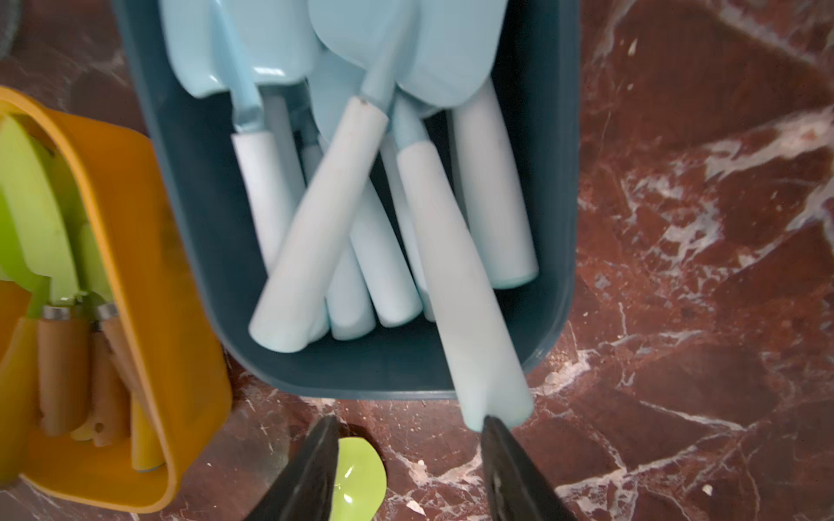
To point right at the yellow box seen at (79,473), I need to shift 25.0 centimetres to the left and 14.4 centimetres down.
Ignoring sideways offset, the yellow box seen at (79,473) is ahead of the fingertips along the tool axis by 6.6 centimetres.
